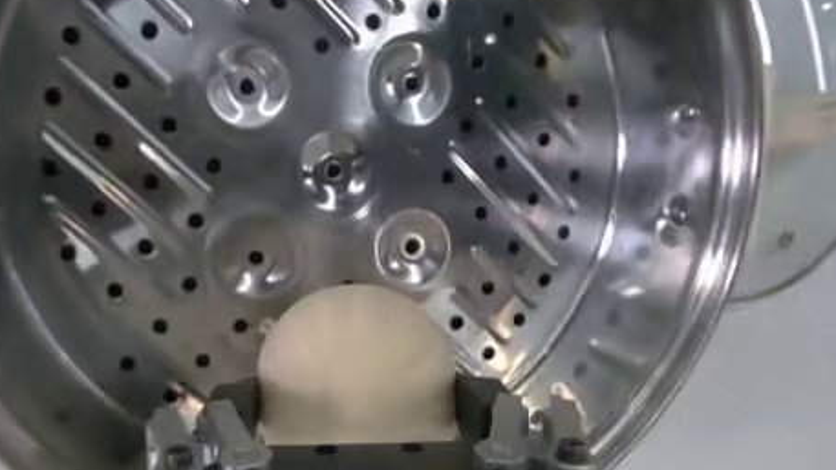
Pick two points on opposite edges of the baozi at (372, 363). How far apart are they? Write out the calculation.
Real size ≈ 7.3 cm
Edge pixels: (258, 363), (454, 363)
Size in the image = 454 − 258 = 196 px
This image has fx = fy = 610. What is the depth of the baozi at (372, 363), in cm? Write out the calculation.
Depth = focal length × real size / size in the image = 610 × 7.3 / 196 = 22.7 cm
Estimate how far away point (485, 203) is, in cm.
27.6
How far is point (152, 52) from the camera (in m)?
0.24
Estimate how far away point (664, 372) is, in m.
0.24
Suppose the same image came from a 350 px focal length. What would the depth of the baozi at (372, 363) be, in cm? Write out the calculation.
Depth = focal length × real size / size in the image = 350 × 7.3 / 196 = 13.0 cm
